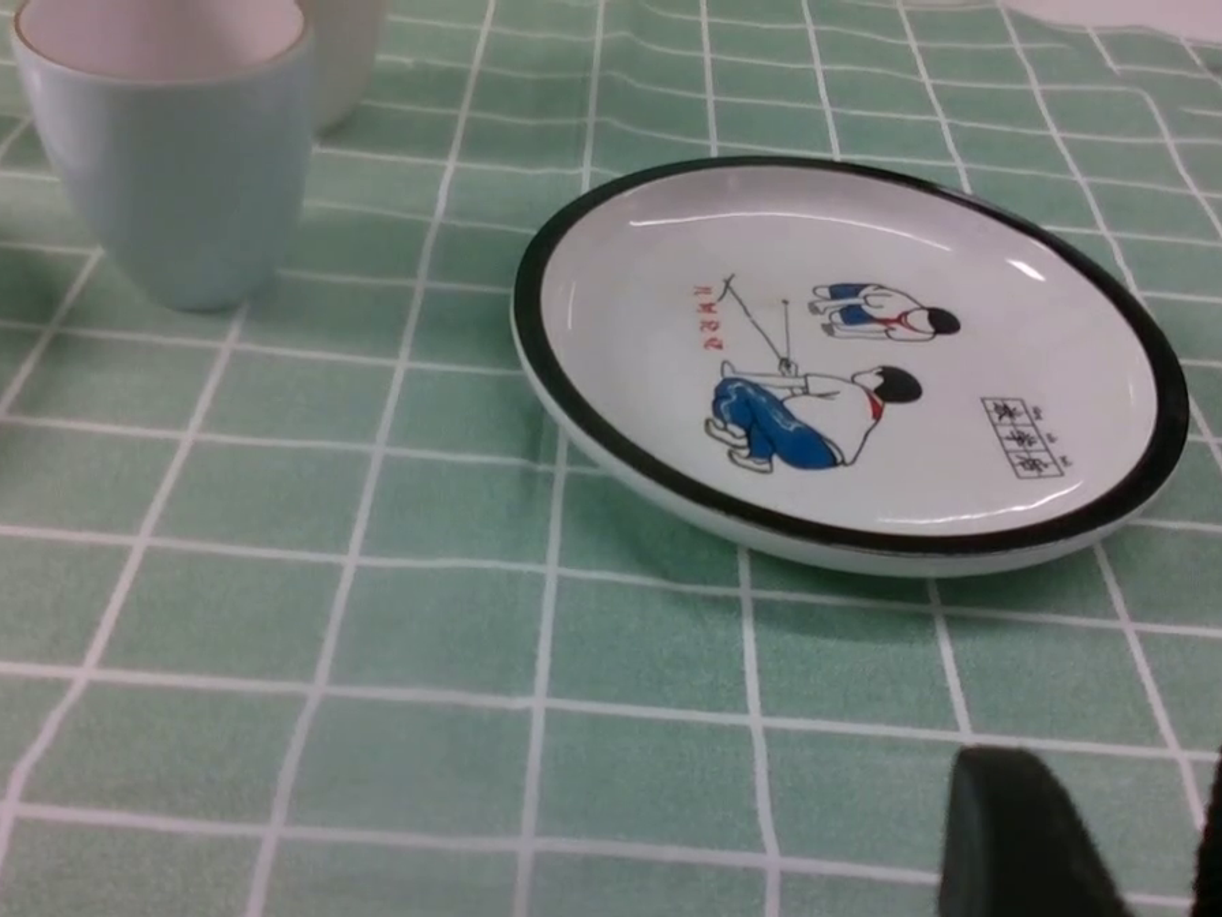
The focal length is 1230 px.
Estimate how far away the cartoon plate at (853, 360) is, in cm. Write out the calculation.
True span ≈ 18.5 cm
Edge pixels: (514, 288), (1183, 447)
Span in the image = √((1183 - 514)² + (447 - 288)²) = 688 px
Depth = focal length × true span / span in the image = 1230 × 18.5 / 688 = 33.1 cm
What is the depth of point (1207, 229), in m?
0.454
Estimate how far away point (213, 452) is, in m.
0.307
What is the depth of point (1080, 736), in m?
0.280
